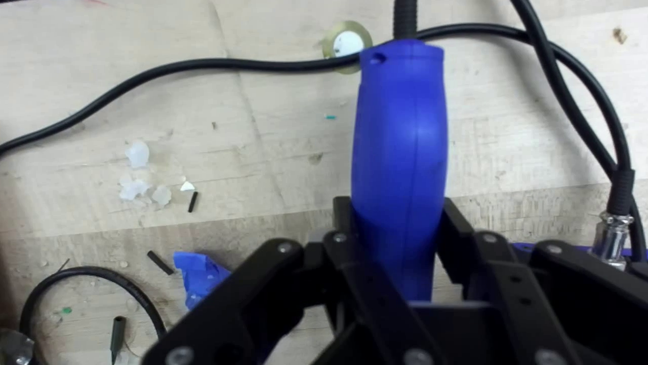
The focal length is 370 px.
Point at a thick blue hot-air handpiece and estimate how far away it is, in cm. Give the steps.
Position in the image: (399, 168)
Edge pixels: (352, 166), (445, 171)
Size in the image = √((445 - 352)² + (171 - 166)²) = 93 px
True size ≈ 3.5 cm
Depth = focal length × true size / size in the image = 370 × 3.5 / 93 = 13.9 cm
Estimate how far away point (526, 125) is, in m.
0.21
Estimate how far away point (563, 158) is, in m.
0.21
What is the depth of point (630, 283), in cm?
10.3
